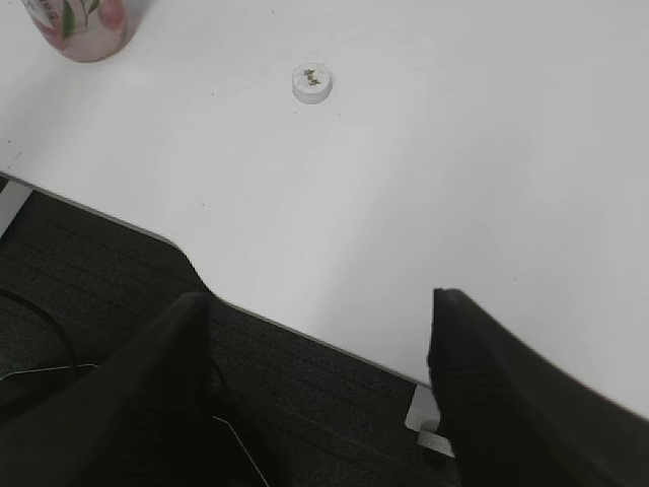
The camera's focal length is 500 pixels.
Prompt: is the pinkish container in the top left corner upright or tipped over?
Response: upright

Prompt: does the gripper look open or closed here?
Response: the gripper looks open, with a wide gap between its two dark fingers.

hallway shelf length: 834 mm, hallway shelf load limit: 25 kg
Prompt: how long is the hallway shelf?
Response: the hallway shelf is 834 mm long.

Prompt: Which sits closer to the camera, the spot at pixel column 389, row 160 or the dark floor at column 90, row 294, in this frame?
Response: the spot at pixel column 389, row 160

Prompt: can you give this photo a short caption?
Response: a small white round object and a pinkish container sit on a mostly empty white table.

